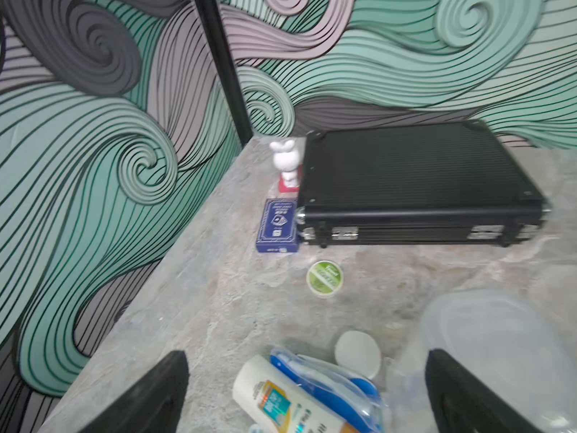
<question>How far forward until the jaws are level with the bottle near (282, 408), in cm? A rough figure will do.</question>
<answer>5 cm.</answer>
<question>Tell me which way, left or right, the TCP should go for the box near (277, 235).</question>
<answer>Left.</answer>
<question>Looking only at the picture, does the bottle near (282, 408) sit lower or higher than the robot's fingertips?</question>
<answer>Lower.</answer>
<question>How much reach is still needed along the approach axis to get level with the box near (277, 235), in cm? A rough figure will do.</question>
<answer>24 cm.</answer>
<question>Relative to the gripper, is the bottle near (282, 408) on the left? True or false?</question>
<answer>True.</answer>
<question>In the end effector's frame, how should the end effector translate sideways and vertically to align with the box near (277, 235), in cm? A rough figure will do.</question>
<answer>Left by 4 cm, then down by 9 cm.</answer>
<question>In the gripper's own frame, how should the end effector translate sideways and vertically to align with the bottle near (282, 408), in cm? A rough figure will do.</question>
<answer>Left by 2 cm, then down by 13 cm.</answer>
